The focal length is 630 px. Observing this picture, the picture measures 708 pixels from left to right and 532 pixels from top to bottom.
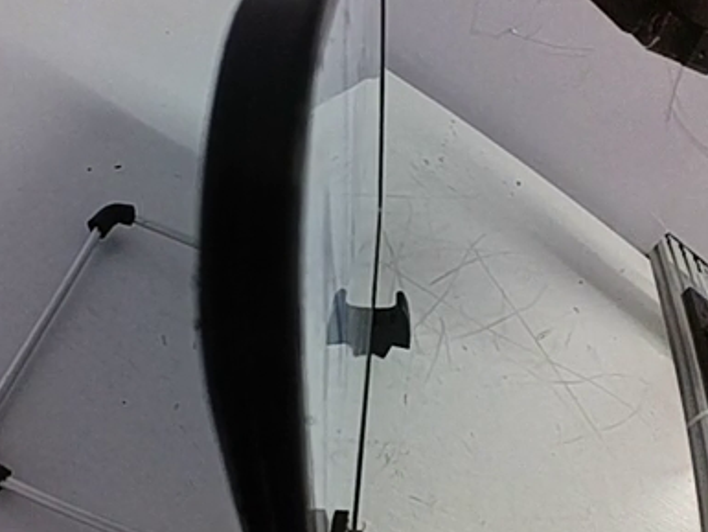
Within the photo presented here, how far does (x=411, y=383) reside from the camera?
34.0 cm

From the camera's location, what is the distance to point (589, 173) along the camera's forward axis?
27.43 inches

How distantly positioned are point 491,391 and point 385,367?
0.078 m

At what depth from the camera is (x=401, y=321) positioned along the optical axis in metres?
0.355

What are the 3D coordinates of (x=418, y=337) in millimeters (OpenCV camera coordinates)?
(38, 43, 371)

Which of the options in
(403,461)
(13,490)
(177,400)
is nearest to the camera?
(13,490)

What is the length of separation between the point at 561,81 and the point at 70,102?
0.517 meters

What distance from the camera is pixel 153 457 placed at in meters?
0.230

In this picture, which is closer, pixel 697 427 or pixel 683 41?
pixel 683 41

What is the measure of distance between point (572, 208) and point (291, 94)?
675 millimetres

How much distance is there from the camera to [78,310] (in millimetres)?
258

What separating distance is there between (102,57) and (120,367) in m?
0.265

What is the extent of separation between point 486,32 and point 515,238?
0.847 ft

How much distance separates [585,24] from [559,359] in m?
0.387

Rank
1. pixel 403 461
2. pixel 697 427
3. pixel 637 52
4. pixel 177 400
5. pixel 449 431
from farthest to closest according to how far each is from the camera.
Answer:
pixel 637 52 > pixel 697 427 > pixel 449 431 > pixel 403 461 > pixel 177 400

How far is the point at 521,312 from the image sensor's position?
1.488 feet

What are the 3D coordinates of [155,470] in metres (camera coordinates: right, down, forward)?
(-0.076, 0.080, 0.227)

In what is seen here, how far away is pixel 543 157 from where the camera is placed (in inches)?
27.61

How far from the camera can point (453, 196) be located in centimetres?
53.2

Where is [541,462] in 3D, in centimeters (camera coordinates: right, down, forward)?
(11.1, 11.5, 34.6)

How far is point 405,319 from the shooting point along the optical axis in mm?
357

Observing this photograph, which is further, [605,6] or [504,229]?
[504,229]

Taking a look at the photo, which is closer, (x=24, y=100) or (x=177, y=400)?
(x=177, y=400)
